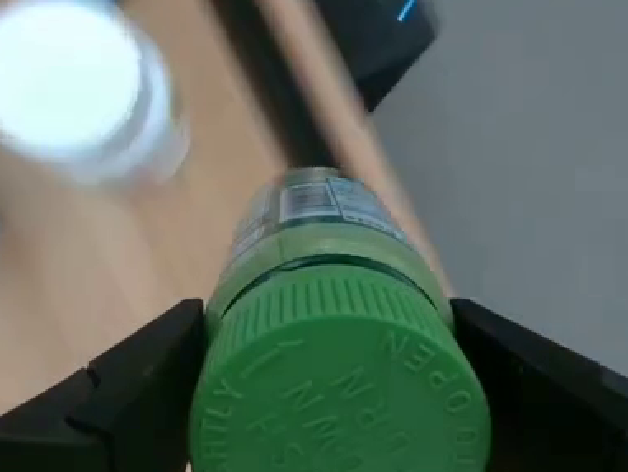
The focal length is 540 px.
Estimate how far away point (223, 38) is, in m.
0.236
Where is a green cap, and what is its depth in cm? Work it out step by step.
Pixel: (342, 416)
Opposite edges: (196, 392), (482, 392)
Size in pixels = 482 - 196 = 286 px
Actual size ≈ 4.2 cm
Distance = focal length × actual size / size in pixels = 540 × 4.2 / 286 = 7.9 cm
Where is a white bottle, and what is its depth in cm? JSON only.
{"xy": [74, 98], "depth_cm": 14.0}
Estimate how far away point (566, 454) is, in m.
0.068
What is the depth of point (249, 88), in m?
0.237
